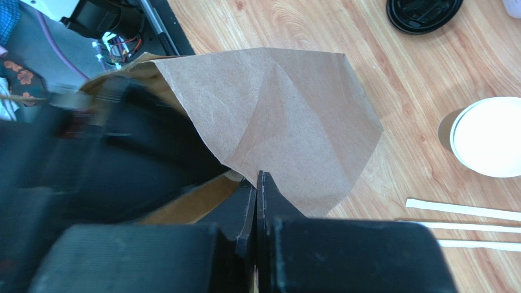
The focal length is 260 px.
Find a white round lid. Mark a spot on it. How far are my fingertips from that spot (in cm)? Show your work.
Where the fingertips would meet: at (256, 175), depth: about 14.9 cm
White round lid: at (485, 133), depth: about 28.8 cm
Ahead = object depth - fingertip depth = 28.8 - 14.9 = 13.9 cm
Right of the fingertips: about 25.4 cm
Down from the fingertips: about -3.0 cm
Total distance = sqrt(ahead^2 + right^2 + down^2) = sqrt(13.9^2 + 25.4^2 + (-3.0)^2) = 29.1 cm
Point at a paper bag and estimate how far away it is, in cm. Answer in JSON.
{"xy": [274, 102], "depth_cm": 16.5}
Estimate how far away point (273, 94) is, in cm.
16.7
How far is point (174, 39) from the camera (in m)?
0.507
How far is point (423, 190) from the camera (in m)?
0.406
